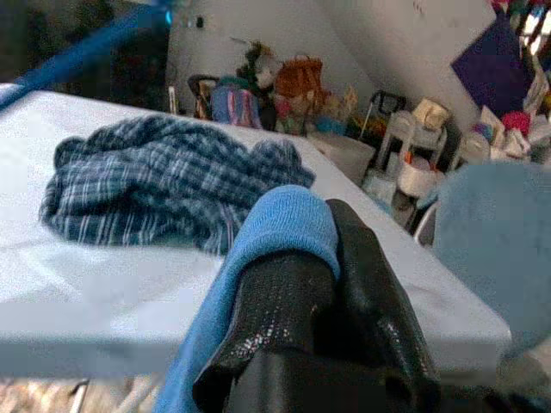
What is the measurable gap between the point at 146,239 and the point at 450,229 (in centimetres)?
79.0

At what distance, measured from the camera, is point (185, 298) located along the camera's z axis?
11.83 inches

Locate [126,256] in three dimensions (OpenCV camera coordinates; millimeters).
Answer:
(-141, 51, 335)

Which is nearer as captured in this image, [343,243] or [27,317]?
[343,243]

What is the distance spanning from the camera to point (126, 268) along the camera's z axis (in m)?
0.320

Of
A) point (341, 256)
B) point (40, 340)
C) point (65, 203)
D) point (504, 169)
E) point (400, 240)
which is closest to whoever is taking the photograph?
point (341, 256)

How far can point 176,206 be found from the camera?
37.5 cm

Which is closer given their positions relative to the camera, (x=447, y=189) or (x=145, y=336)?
(x=145, y=336)

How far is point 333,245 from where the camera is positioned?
0.070 meters

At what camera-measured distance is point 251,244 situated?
6.4 centimetres

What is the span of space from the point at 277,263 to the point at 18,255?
0.335 meters

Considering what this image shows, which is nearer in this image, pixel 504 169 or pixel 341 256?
pixel 341 256

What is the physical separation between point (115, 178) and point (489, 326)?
0.423m

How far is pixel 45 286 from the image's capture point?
279 mm

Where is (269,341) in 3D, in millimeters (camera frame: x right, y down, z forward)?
(-1, 26, 65)

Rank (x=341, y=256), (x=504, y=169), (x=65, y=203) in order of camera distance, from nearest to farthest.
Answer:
(x=341, y=256), (x=65, y=203), (x=504, y=169)

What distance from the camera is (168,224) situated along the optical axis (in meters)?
0.372

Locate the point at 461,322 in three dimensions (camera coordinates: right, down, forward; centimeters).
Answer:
(19.8, 12.4, 36.3)

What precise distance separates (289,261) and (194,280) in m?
0.280

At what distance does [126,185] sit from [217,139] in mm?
136

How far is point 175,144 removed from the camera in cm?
42.7

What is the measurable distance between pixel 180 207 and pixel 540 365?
100.3cm

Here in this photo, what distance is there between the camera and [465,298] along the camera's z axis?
40.9 cm
